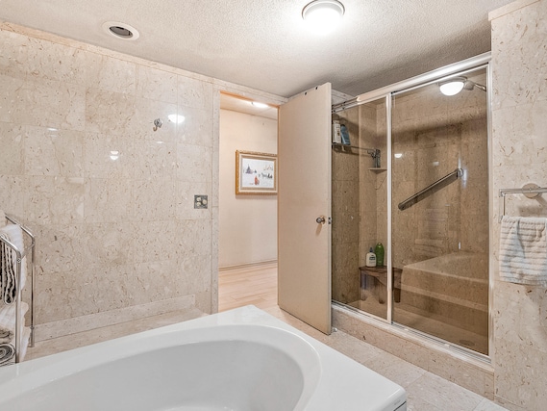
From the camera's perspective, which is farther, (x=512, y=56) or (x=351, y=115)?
(x=351, y=115)

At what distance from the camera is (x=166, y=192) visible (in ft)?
7.67

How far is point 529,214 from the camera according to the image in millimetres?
1463

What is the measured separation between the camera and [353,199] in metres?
2.78

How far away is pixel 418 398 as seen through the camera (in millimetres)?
1625

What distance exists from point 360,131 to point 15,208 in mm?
2658

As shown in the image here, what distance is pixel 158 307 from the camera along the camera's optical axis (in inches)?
90.6

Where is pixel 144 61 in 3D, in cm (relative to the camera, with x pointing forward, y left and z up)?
(225, 100, 112)

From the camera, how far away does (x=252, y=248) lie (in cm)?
467

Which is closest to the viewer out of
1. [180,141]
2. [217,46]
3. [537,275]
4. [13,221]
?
[537,275]

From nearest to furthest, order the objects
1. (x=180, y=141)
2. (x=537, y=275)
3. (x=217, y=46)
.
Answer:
1. (x=537, y=275)
2. (x=217, y=46)
3. (x=180, y=141)

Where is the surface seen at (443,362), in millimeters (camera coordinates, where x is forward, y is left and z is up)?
(1795, -1065, -980)

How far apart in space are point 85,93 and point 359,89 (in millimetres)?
2331

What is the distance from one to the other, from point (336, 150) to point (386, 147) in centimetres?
43

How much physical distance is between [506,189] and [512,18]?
0.91 meters

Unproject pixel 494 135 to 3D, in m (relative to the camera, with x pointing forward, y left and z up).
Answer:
(1.60, -1.23, 0.39)

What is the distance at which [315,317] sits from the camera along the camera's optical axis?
2.52 metres

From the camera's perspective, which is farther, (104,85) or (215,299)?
(215,299)

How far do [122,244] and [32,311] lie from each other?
63 centimetres

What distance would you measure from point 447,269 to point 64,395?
2.64 m

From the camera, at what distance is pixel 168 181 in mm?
2347

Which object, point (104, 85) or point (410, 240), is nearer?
point (104, 85)

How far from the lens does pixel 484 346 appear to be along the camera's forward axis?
1742mm
